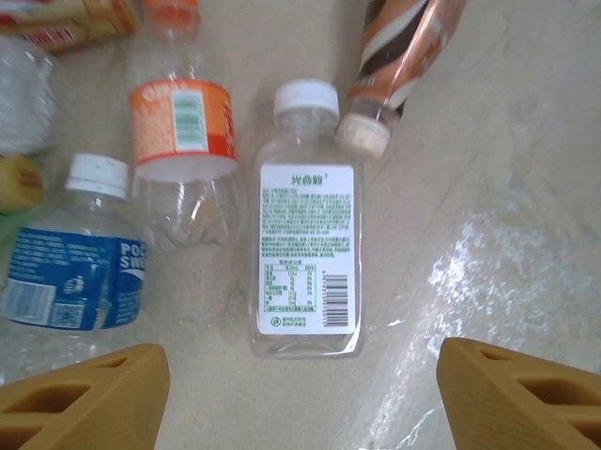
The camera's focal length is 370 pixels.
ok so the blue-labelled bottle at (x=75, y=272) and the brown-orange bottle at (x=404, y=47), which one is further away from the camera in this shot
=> brown-orange bottle
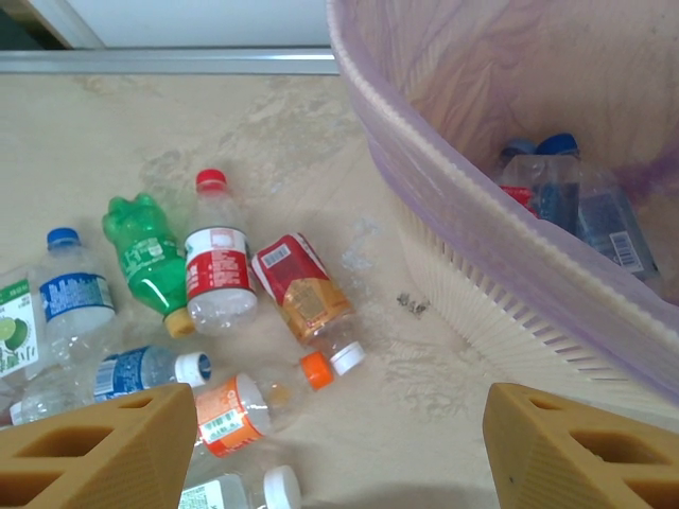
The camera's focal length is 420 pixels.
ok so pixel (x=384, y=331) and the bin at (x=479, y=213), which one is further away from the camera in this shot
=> pixel (x=384, y=331)
